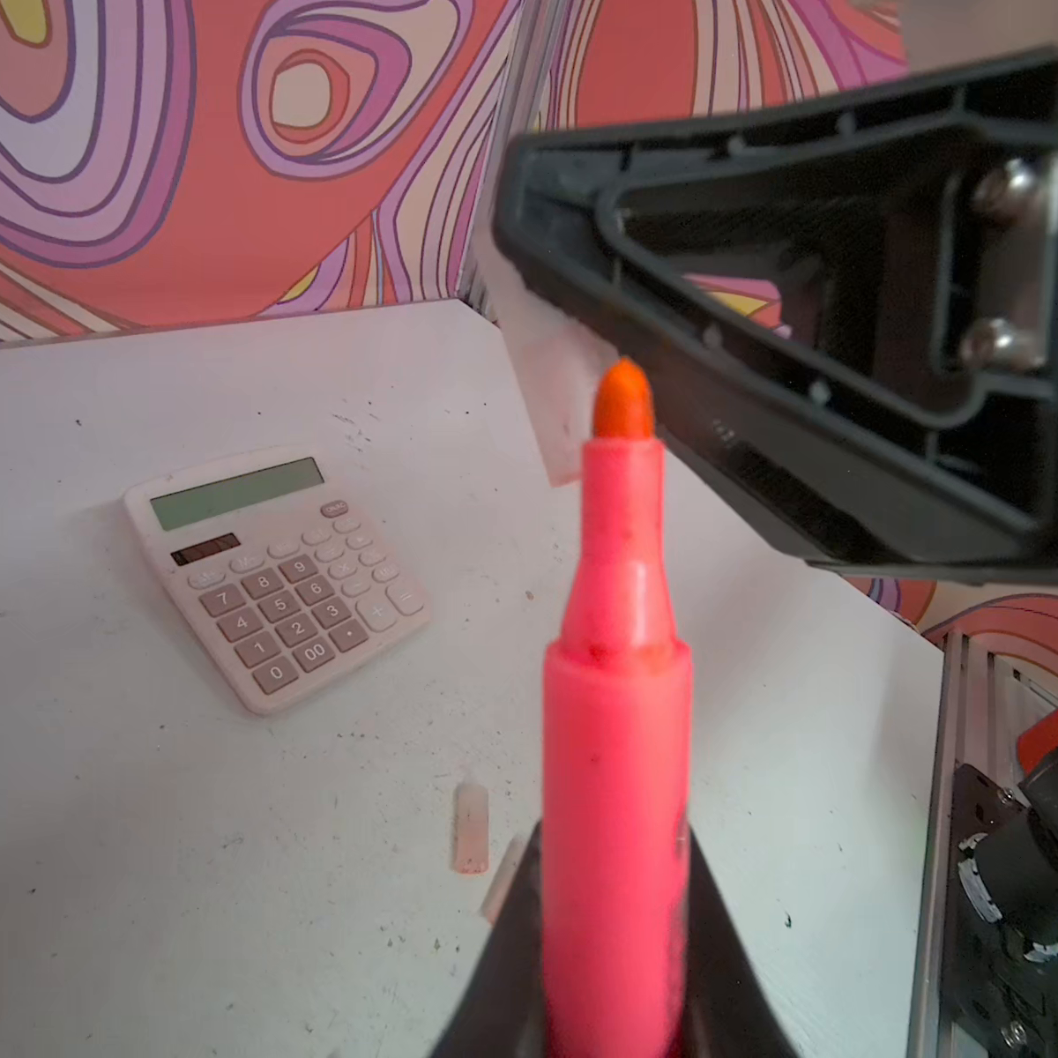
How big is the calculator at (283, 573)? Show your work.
True size ≈ 14.7 cm
Edge pixels: (210, 461), (347, 671)
Size in pixels = √((347 - 210)² + (671 - 461)²) = 251 px
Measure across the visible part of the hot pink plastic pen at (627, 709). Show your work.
True size ≈ 1.4 cm
Edge pixels: (544, 708), (690, 710)
Size in pixels = √((690 - 544)² + (710 - 708)²) = 146 px
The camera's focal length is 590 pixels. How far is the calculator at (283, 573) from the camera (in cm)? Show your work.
Depth = focal length · true size / size in pixels = 590 · 14.7 / 251 = 34.6 cm
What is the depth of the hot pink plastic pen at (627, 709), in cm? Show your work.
Depth = focal length · true size / size in pixels = 590 · 1.4 / 146 = 5.7 cm
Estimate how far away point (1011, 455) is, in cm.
7.8
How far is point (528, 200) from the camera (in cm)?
7.9
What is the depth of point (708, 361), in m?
0.079
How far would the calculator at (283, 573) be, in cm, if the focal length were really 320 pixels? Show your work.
Depth = focal length · true size / size in pixels = 320 · 14.7 / 251 = 18.7 cm
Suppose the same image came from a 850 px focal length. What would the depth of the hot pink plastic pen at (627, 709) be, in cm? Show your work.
Depth = focal length · true size / size in pixels = 850 · 1.4 / 146 = 8.2 cm
